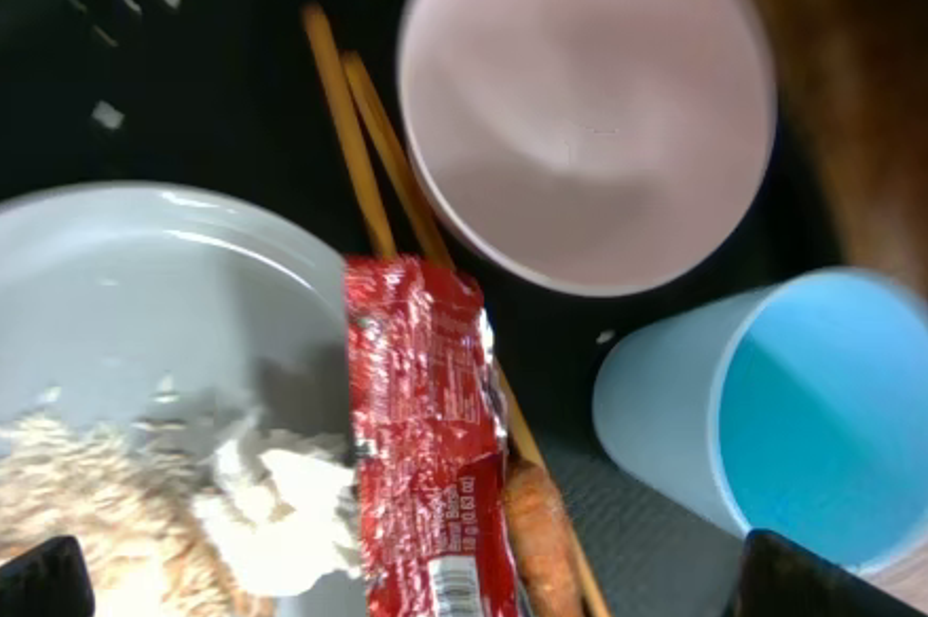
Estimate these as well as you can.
In normalised coordinates running from -1 at the right edge to +1 at the left edge, is the pale plate @ [58, 309]'s horizontal coordinate positive or negative? Return JSON. -> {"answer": "positive"}
If the photo is rotated 180 degrees, on which side of the white paper scrap @ [277, 522] does the carrot stick @ [557, 580] appear, left or right? Return JSON. -> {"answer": "left"}
Seen from the wrist camera, should the robot steer its gripper left or right to approach the carrot stick @ [557, 580]? Return JSON. -> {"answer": "right"}
